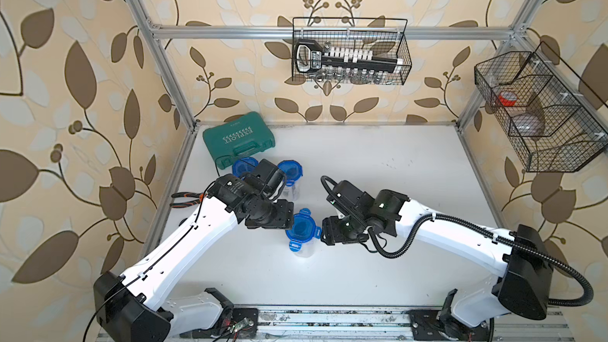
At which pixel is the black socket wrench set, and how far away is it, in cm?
(329, 63), 87.3 cm
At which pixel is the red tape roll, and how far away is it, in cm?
(507, 98), 82.7 cm
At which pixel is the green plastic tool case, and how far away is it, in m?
(248, 135), 1.132 m
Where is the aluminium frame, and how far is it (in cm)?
(157, 36), 95.2 cm
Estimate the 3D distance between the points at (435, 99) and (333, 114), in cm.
42.6
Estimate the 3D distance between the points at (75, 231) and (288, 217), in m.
0.505
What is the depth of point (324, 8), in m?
0.894
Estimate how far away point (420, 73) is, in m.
1.071
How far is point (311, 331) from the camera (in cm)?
74.9
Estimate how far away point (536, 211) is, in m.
0.877
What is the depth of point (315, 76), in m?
0.900
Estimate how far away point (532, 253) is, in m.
0.413
